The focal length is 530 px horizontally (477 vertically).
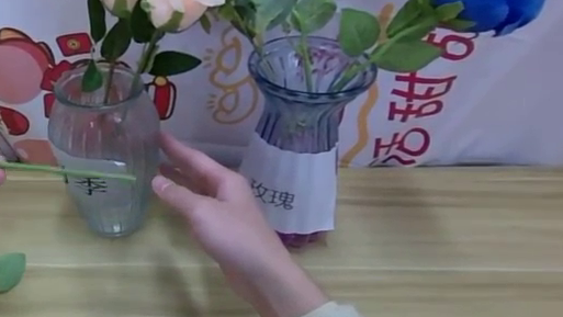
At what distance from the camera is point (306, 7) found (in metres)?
0.470

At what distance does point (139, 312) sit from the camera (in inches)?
18.90

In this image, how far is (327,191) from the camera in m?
0.523

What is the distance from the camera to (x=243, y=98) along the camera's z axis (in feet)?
1.998

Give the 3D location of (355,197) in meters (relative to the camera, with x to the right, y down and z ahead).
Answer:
(0.078, 0.048, 0.647)

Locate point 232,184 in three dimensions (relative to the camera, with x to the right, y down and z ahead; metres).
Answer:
(-0.038, 0.022, 0.418)

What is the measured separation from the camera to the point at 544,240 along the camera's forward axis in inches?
25.17

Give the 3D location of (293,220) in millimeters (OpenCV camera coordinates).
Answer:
(9, 65, 525)

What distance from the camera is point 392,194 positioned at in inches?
25.86

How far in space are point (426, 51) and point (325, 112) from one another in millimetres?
94

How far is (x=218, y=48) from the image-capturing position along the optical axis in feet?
1.809

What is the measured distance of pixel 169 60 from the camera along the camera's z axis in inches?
16.94

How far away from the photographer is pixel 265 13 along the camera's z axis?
44.4 centimetres

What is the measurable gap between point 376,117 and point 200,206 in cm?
30.9
